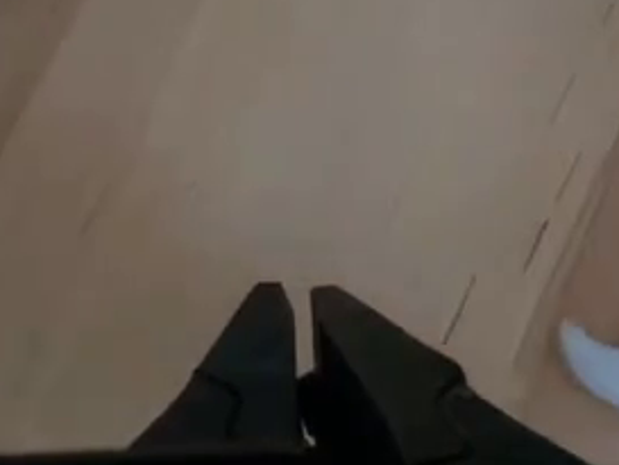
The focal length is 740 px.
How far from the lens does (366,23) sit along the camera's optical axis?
139mm

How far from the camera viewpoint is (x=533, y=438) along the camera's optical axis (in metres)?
0.068

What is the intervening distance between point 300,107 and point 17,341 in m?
0.065

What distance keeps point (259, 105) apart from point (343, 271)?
3.5 centimetres

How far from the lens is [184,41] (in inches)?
5.05

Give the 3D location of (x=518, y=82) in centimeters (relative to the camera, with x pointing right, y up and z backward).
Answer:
(4.2, 3.0, -14.9)

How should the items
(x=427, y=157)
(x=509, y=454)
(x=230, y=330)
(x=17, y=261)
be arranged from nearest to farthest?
(x=509, y=454) → (x=230, y=330) → (x=17, y=261) → (x=427, y=157)

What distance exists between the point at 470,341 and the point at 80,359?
7.6cm

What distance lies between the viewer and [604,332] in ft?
0.524

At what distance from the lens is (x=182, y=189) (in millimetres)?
130

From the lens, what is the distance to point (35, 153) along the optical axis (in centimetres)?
12.2

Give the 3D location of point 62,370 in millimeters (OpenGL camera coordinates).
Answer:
(-43, -24, -126)

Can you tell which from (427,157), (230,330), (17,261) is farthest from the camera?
(427,157)

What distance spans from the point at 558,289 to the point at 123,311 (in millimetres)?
88

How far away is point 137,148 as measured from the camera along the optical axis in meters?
0.127

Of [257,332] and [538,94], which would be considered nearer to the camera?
[257,332]

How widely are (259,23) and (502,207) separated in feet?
0.199

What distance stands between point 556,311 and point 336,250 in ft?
0.165

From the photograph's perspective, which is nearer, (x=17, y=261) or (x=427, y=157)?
(x=17, y=261)

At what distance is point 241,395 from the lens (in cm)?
7.1

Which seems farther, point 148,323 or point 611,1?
point 611,1

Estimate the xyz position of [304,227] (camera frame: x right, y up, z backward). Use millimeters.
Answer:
(-1, 1, -138)

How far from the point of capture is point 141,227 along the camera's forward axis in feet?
0.421
